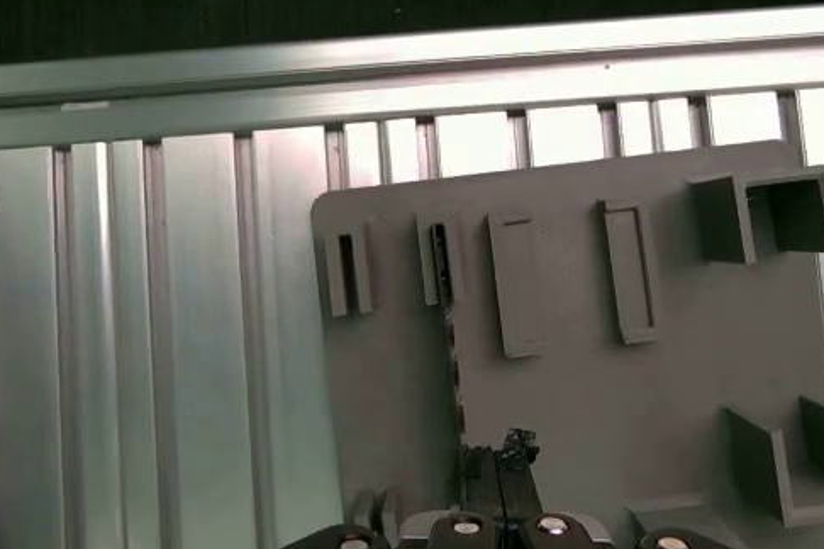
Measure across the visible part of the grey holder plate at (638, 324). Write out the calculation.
Real size ~ 15.4 cm
Opposite edges: (575, 165), (618, 539)
Size in the image = sqrt((618 - 575)**2 + (539 - 165)**2) = 376 px
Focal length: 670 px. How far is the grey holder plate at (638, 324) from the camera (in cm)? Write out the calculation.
Depth = focal length * real size / size in the image = 670 * 15.4 / 376 = 27.4 cm
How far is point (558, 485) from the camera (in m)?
0.27
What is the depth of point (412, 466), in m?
0.28
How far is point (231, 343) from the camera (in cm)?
28.2
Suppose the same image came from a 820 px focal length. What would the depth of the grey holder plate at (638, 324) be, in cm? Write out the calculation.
Depth = focal length * real size / size in the image = 820 * 15.4 / 376 = 33.6 cm
